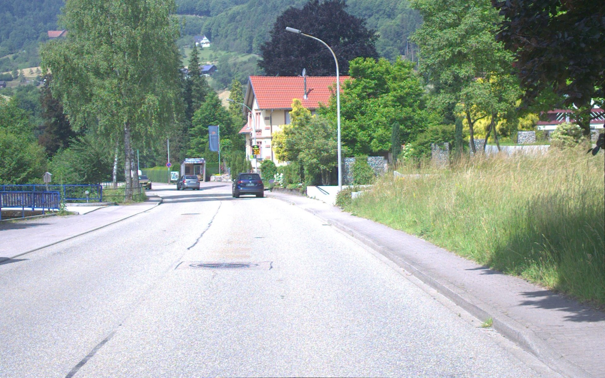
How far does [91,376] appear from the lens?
798 cm

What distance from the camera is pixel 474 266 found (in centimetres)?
1590

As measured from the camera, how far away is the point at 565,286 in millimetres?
12211

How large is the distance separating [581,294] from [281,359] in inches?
166

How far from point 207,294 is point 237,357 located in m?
4.38

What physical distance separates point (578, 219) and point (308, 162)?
187 feet

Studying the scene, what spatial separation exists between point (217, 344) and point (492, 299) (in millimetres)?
3739

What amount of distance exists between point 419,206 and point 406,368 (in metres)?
17.8

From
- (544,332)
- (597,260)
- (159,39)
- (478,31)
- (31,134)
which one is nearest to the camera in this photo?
(544,332)

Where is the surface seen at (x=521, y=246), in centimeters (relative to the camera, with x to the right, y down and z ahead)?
(299, 83, 1463)

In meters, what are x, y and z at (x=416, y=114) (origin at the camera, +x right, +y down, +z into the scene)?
(7.71, -4.67, 72.01)

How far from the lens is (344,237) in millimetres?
25399

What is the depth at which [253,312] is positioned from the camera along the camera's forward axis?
455 inches

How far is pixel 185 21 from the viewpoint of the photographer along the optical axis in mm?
60353

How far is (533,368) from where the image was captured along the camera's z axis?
840cm

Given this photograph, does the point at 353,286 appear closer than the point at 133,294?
No

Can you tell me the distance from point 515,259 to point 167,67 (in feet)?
186

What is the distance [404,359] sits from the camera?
28.9 ft

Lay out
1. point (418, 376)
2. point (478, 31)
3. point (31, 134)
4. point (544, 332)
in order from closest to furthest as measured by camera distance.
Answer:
point (418, 376) < point (544, 332) < point (478, 31) < point (31, 134)

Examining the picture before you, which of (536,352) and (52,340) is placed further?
(52,340)

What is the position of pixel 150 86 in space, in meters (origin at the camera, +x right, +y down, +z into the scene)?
(-8.29, -5.43, 59.79)

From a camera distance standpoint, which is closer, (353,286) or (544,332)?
(544,332)

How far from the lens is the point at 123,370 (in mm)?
8228
